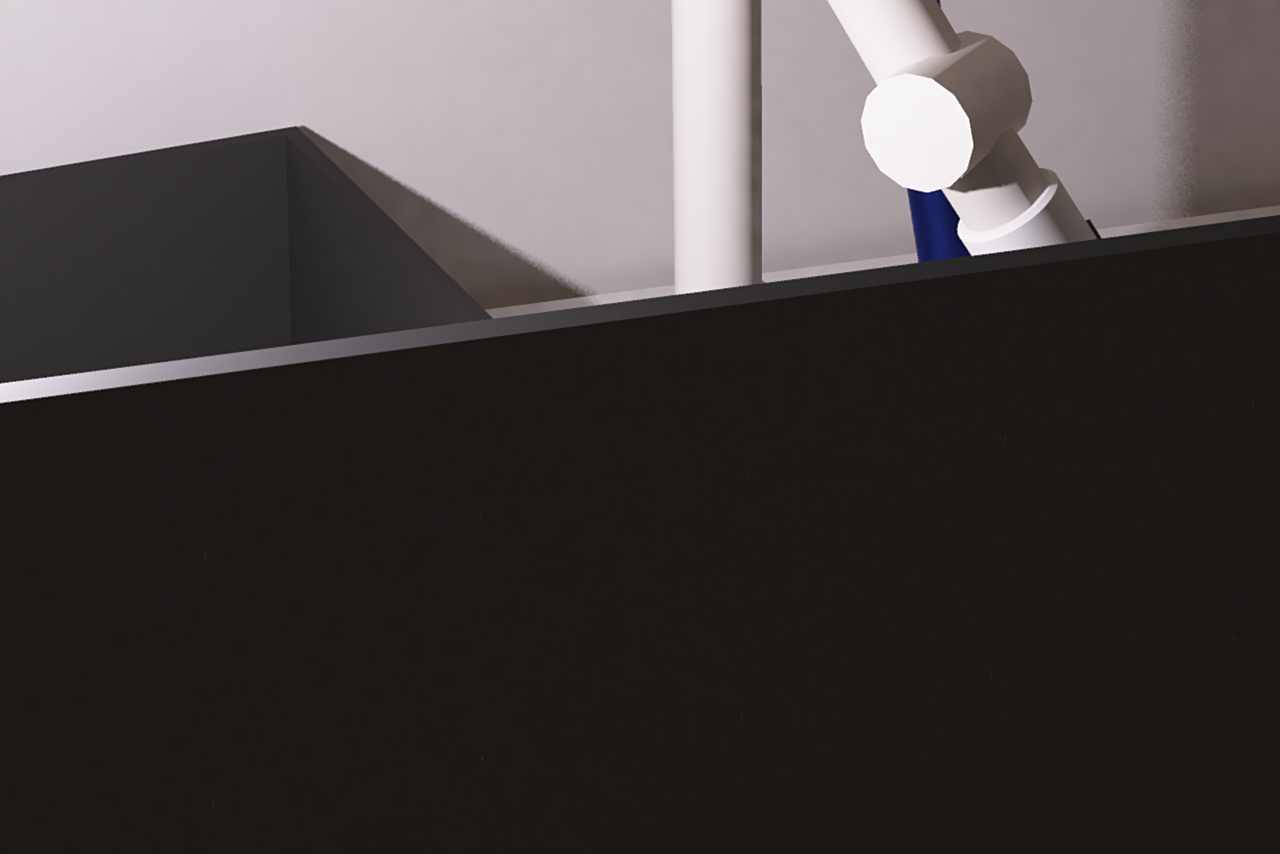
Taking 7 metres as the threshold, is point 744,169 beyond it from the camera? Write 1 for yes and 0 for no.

0

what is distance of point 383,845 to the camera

2.34 metres

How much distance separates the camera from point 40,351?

3.25 metres

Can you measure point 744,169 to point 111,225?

0.58 metres

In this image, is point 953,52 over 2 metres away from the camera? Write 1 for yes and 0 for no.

1

